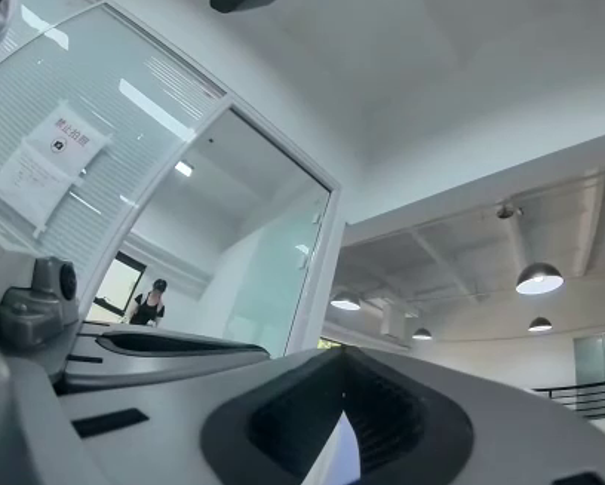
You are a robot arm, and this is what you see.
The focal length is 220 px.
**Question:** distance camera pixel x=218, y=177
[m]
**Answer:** Roughly 3.773 m.

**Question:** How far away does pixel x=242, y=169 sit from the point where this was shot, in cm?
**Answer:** Roughly 347.8 cm.

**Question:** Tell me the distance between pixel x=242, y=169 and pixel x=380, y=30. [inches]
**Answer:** Roughly 105.2 in.

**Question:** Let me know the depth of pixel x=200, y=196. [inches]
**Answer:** Roughly 159.4 in.

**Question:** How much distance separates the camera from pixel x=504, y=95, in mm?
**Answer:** Roughly 917 mm.

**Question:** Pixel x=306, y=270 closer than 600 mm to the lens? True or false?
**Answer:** False.

